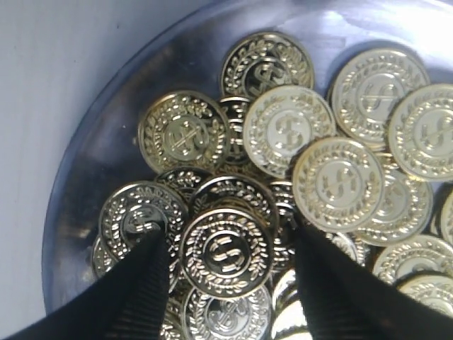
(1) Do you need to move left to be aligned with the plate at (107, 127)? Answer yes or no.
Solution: yes
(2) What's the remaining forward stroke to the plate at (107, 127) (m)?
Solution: approximately 0.024 metres
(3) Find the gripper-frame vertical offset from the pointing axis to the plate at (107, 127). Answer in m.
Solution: up: 0.039 metres
